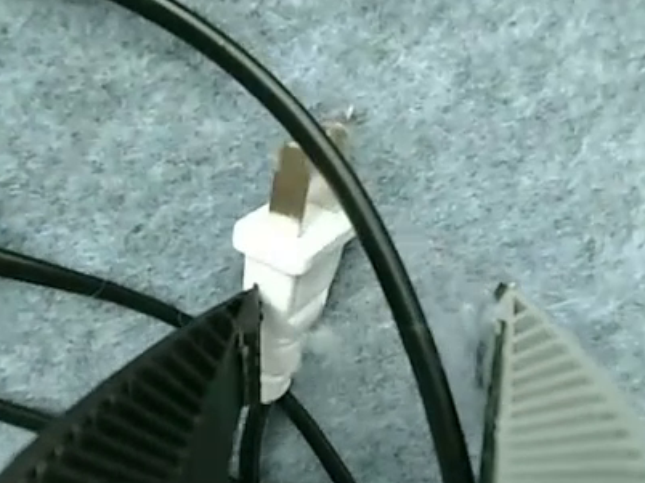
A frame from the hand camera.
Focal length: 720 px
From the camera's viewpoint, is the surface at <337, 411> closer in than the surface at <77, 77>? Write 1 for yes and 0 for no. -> 0
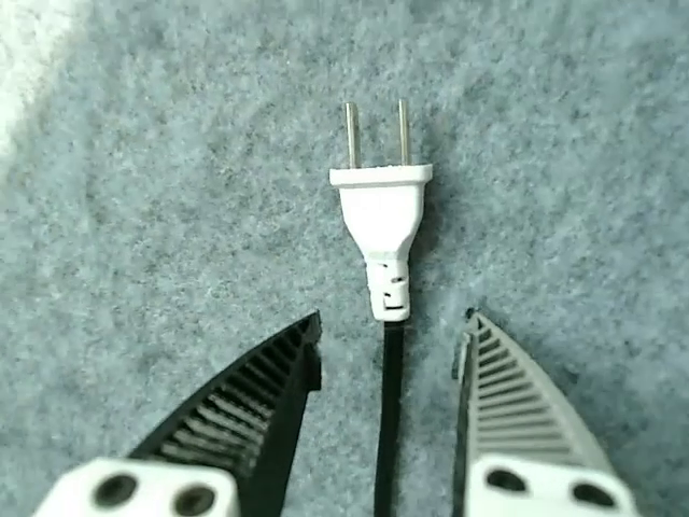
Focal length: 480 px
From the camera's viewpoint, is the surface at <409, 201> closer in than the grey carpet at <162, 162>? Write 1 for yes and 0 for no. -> 1
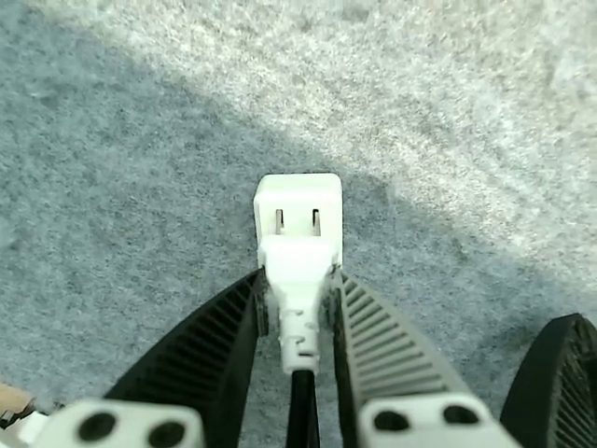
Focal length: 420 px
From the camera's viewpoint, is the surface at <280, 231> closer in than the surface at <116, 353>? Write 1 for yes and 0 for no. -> 1
